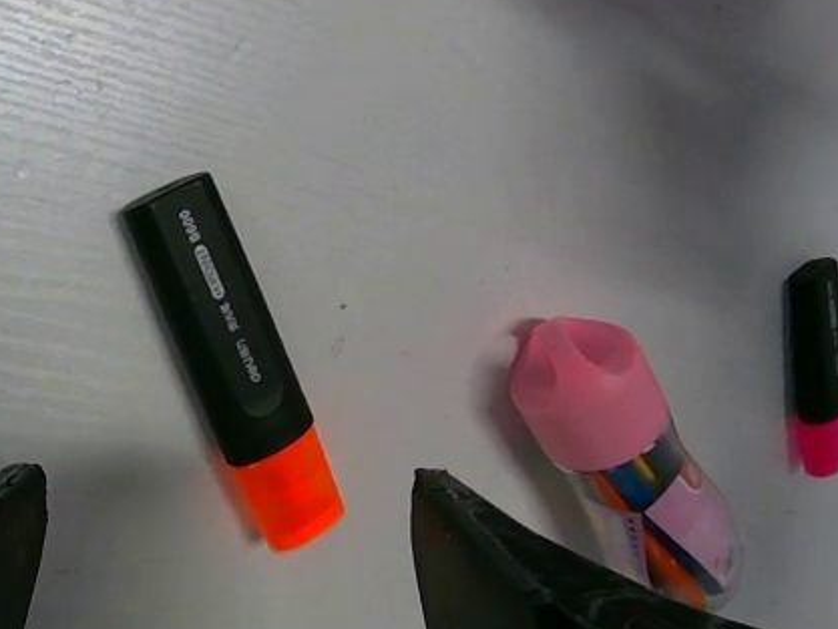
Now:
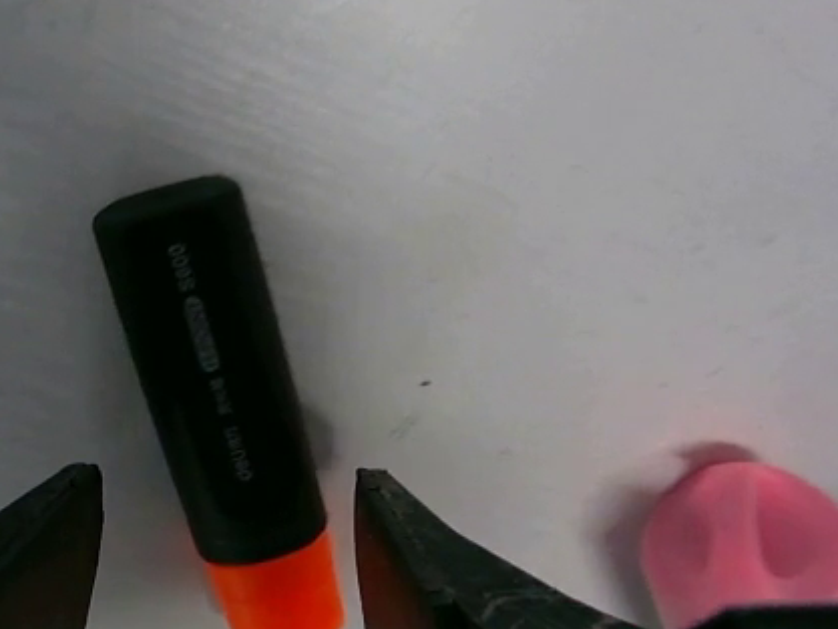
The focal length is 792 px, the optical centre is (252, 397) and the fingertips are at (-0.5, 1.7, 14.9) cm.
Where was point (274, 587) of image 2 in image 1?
[288, 477]
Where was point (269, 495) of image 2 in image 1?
[274, 394]
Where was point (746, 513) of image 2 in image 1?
[569, 346]
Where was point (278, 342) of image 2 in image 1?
[255, 280]
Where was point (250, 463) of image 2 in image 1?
[257, 367]
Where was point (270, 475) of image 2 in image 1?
[272, 378]
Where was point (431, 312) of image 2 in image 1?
[333, 253]
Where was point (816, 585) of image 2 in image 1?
[635, 376]
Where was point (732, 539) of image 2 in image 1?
[566, 358]
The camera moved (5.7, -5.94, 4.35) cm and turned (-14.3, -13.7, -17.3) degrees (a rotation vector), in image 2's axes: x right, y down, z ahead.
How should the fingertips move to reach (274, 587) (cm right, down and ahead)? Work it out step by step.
Same point in image 1: (288, 477)
Lens distortion: small
Corrected for the turn = (288, 477) rotated by (14.3, 13.7, 17.3) degrees = (486, 317)
Parallax in y = 317 - 587 = -270 px
Pixels from centre = 317 - 397 = -80 px
Depth = (focal length · move down - pixels from centre · move ahead) / parallax = (792 · (-5.94) - (-80) · 4.35) / (-270) = (-4704.48 - (-348)) / (-270) = -4356.48 / (-270) = 16.1 cm
Right of the camera = (x - centre x) · depth / focal length = (274 - 252) · 16.1 / 792 = 0.4 cm
Down from the camera = (y - centre y) · depth / focal length = (587 - 397) · 16.1 / 792 = 3.9 cm
From the fingertips = (right, down, depth) - fingertips = (0.4, 3.9, 16.1) - (-0.5, 1.7, 14.9) = (0.9, 2.2, 1.2) cm
Between the fingers? no
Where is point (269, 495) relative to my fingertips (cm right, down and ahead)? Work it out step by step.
Same point in image 1: (274, 394)
Lens distortion: small
Corrected for the turn = (274, 394) rotated by (14.3, 13.7, 17.3) degrees = (502, 228)
Parallax in y = 228 - 495 = -267 px
Pixels from centre = 228 - 397 = -169 px
Depth = (focal length · move down - pixels from centre · move ahead) / parallax = (792 · (-5.94) - (-169) · 4.35) / (-267) = (-4704.48 - (-735.15)) / (-267) = -3969.33 / (-267) = 14.9 cm
Right of the camera = (x - centre x) · depth / focal length = (269 - 252) · 14.9 / 792 = 0.3 cm
Down from the camera = (y - centre y) · depth / focal length = (495 - 397) · 14.9 / 792 = 1.8 cm
From the fingertips = (right, down, depth) - fingertips = (0.3, 1.8, 14.9) - (-0.5, 1.7, 14.9) = (0.8, 0.1, 0.0) cm
Between the fingers? yes
